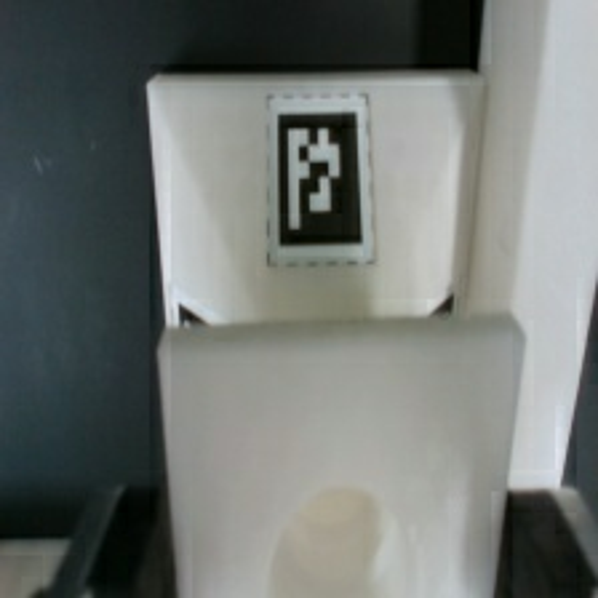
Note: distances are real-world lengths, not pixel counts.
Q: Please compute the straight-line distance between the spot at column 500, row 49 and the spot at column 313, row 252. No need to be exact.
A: My estimate is 5 cm.
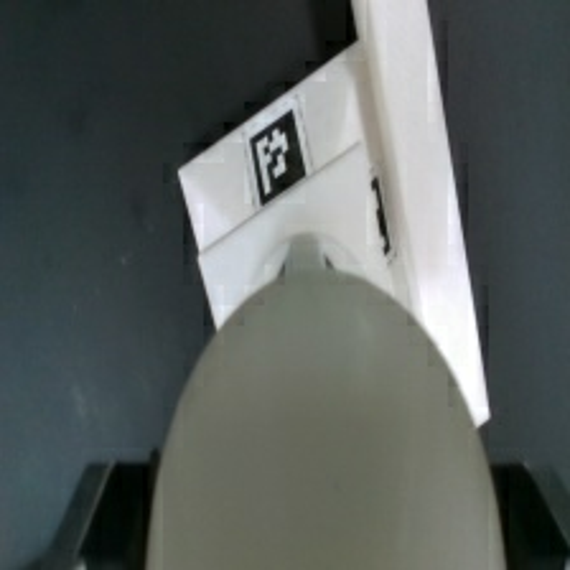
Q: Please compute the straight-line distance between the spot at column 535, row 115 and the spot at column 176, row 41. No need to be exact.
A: My estimate is 16 cm.
